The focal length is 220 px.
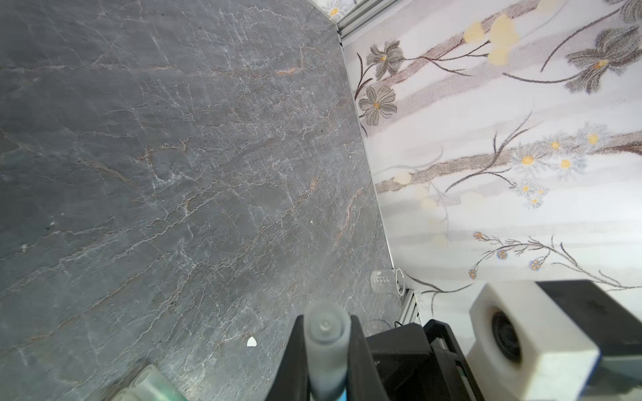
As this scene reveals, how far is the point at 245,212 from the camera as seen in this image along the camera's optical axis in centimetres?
25.1

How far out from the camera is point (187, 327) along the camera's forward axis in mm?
187

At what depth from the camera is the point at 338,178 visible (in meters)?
0.436

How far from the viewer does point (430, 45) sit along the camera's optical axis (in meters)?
0.534

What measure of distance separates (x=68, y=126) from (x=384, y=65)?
0.619 meters

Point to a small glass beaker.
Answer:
(385, 281)

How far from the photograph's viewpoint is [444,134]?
0.555 metres

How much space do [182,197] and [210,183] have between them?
30 mm

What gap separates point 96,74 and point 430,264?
710 millimetres

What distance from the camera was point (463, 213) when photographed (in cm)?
56.8

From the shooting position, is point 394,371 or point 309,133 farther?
point 309,133

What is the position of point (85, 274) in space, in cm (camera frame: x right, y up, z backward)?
(-15.8, -4.6, -14.6)

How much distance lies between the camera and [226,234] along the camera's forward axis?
22.8 cm

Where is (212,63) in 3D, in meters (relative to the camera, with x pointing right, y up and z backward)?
(-0.129, 0.139, -0.249)

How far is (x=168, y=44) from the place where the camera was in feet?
0.698

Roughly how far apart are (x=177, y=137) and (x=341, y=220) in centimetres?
28.1

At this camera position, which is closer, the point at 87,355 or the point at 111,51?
the point at 87,355

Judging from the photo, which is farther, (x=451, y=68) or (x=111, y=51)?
(x=451, y=68)
